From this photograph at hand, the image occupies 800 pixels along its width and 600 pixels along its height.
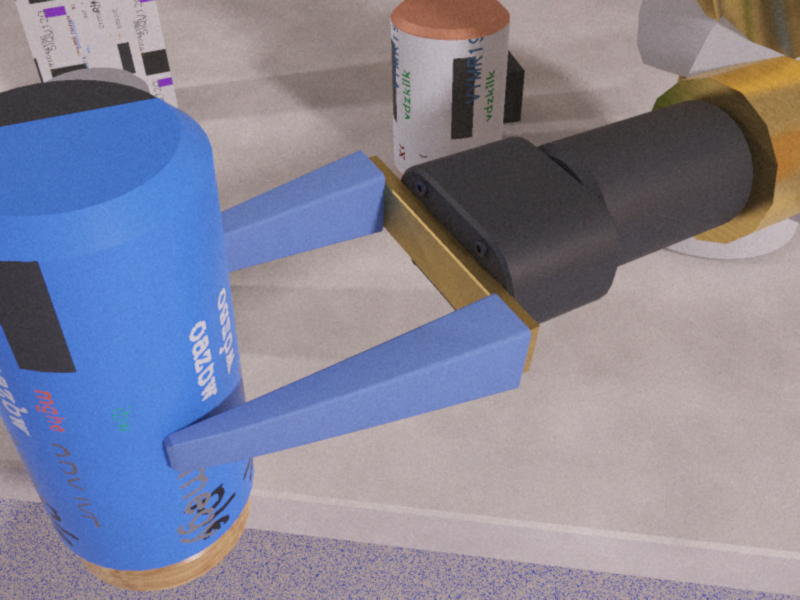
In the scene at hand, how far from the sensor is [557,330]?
1.410 ft

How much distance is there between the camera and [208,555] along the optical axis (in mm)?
248

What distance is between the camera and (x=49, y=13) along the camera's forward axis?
557 millimetres

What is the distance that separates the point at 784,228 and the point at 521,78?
21.9cm

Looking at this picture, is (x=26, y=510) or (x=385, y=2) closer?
(x=385, y=2)

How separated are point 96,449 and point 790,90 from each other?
0.259 m

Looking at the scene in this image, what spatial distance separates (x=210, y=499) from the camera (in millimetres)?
227

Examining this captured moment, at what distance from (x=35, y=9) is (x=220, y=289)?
18.12 inches

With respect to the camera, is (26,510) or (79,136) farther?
(26,510)

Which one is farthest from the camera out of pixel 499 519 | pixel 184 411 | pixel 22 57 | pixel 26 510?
pixel 26 510

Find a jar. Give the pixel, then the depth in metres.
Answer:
(117, 327), 0.168 metres

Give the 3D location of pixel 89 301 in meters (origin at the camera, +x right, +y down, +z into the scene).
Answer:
(-0.062, 0.000, 0.160)

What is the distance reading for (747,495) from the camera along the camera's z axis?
346mm

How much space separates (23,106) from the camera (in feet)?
0.582

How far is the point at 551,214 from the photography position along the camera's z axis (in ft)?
0.806

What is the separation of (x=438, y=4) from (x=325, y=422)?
1.200ft

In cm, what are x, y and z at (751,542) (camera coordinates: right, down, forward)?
(14.4, 10.0, 32.9)

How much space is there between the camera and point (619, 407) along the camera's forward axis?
38.7 centimetres
